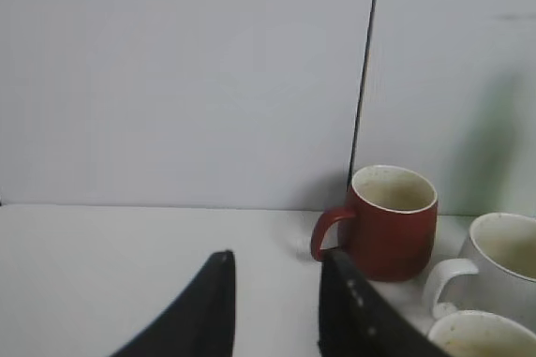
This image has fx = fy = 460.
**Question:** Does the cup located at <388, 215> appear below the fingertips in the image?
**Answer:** no

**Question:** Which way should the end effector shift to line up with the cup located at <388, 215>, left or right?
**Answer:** right

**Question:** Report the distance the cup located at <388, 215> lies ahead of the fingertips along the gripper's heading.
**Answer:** 25.9 centimeters

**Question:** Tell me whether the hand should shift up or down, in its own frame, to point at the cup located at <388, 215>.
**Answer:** down

